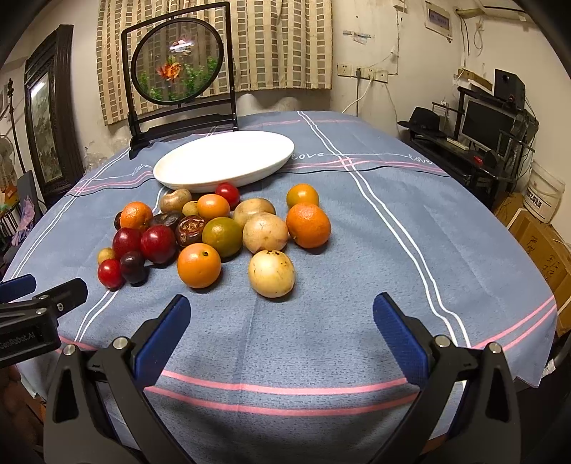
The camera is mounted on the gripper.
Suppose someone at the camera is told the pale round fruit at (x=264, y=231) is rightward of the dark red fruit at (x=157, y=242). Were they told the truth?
yes
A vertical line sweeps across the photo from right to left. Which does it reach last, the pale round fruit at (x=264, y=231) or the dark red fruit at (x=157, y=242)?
the dark red fruit
